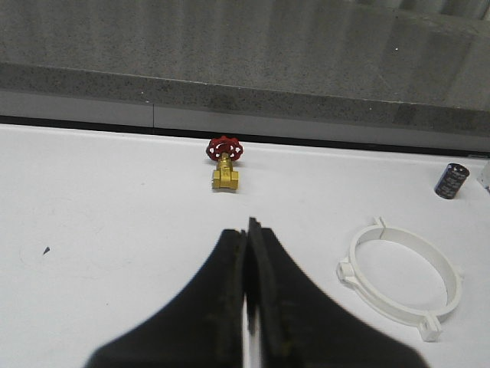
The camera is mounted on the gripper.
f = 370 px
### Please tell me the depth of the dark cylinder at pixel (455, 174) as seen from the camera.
525 mm.

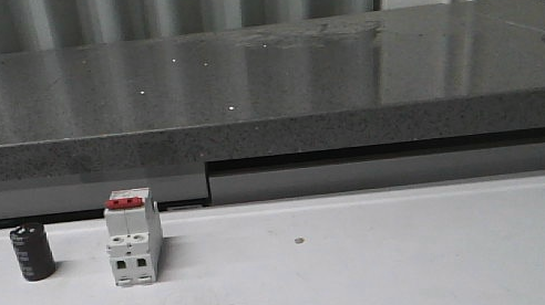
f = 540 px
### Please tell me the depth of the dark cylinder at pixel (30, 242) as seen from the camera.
480 mm.

